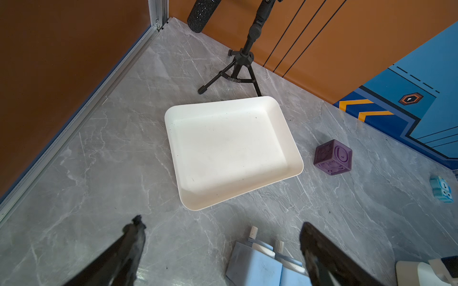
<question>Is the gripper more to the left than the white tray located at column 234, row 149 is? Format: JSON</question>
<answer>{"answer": true}</answer>
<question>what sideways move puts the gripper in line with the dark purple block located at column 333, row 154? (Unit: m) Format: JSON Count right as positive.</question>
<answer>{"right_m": 0.255}</answer>
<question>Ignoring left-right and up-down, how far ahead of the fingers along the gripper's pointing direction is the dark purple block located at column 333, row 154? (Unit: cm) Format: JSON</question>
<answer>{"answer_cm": 26.0}</answer>
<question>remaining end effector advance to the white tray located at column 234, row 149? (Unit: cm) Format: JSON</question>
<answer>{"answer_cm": 25.4}</answer>
